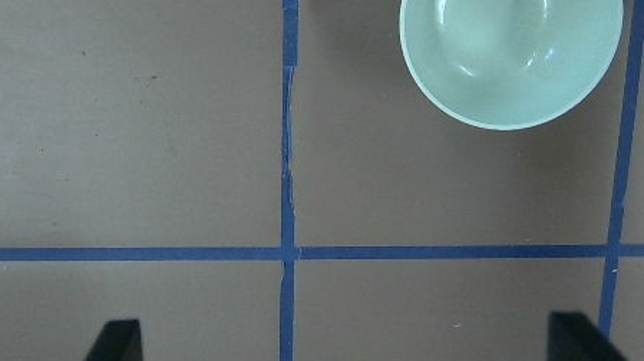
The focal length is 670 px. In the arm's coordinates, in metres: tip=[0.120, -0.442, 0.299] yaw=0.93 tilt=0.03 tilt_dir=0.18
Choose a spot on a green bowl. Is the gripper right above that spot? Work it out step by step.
Green bowl: at (512, 5)
Going straight down, the gripper lands at: (299, 115)
Offset right in the image ~ 0.146 m
Offset up in the image ~ 0.073 m
Image right, in the arm's axes = (cos(yaw), sin(yaw)) = (cos(0.93), sin(0.93)) = (0.598, 0.802)
Image up, in the arm's axes = (-sin(yaw), cos(yaw)) = (-0.802, 0.598)
Move = offset right * image right + offset up * image up = 0.146 * (0.598, 0.802) + 0.073 * (-0.802, 0.598) = (0.029, 0.161) m
Goal = tip + move = (0.120, -0.442) + (0.029, 0.161) = (0.149, -0.281) m
Length of the move = sqrt(0.029**2 + 0.161**2) = 0.164 m
Lined up (within 0.02 m)? 0.164 >= 0.02, so no
